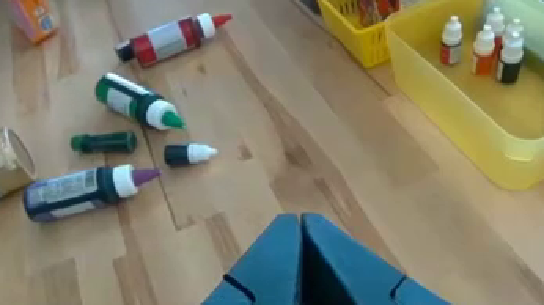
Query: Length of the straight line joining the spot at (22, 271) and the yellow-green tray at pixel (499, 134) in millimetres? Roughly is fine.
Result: 391 millimeters
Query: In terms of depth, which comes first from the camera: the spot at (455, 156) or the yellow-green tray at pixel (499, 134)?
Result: The yellow-green tray at pixel (499, 134) is the nearer one.
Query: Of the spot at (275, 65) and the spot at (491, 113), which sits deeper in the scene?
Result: Farther: the spot at (275, 65)
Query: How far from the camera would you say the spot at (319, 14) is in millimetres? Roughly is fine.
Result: I'd say 597 millimeters.
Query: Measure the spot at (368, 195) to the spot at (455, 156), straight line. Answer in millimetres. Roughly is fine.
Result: Straight line: 81 millimeters.
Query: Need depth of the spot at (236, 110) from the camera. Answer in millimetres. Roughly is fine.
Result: 510 millimeters or so.
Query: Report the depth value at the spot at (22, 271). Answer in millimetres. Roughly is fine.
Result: 422 millimeters or so.
